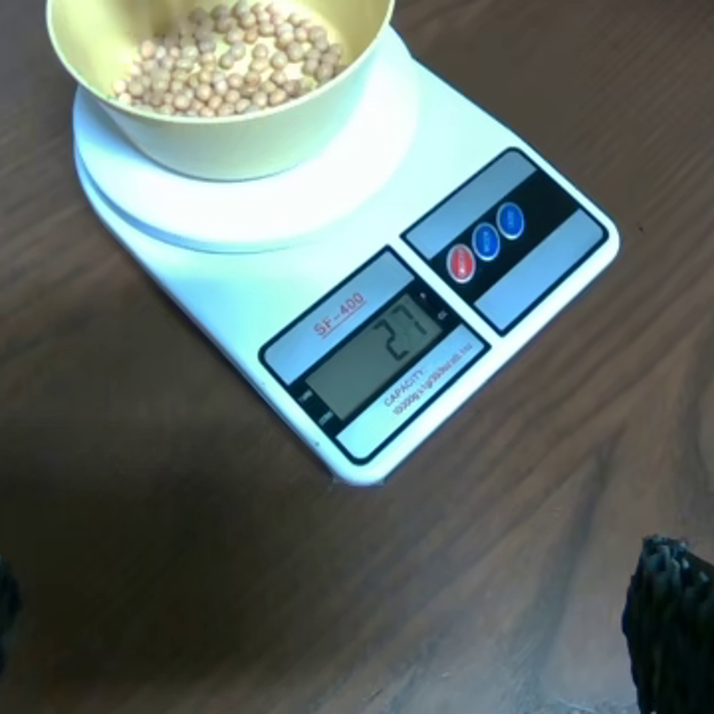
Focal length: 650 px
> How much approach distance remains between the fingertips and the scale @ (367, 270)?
162 mm
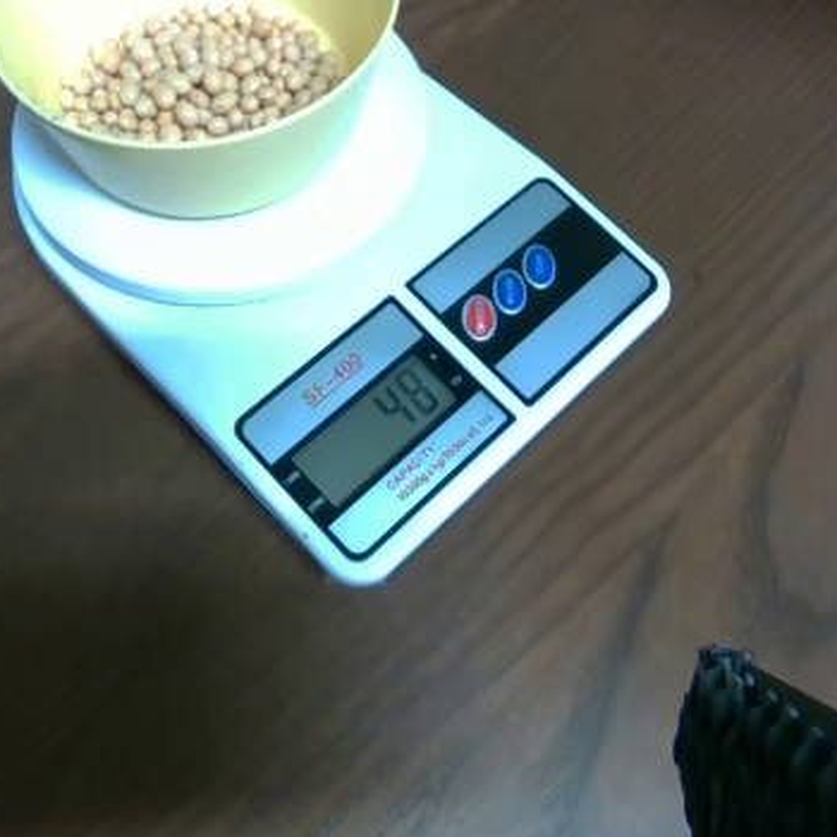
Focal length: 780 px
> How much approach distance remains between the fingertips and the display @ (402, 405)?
144 mm
